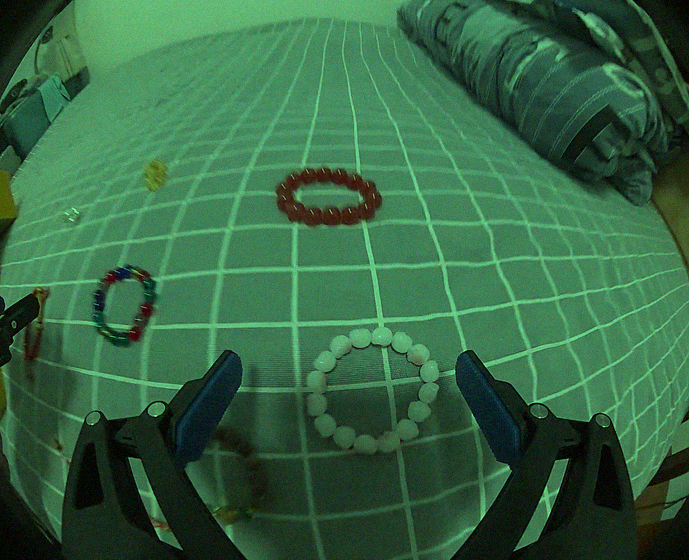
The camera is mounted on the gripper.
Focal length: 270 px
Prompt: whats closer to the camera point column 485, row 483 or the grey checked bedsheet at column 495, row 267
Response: Looks like point column 485, row 483.

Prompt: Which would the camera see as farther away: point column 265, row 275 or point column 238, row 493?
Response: Point column 265, row 275 is further.

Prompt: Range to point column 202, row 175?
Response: 206 mm, roughly.

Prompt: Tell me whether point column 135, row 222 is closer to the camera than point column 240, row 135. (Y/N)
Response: Y

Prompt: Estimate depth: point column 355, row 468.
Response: 111 mm, roughly.

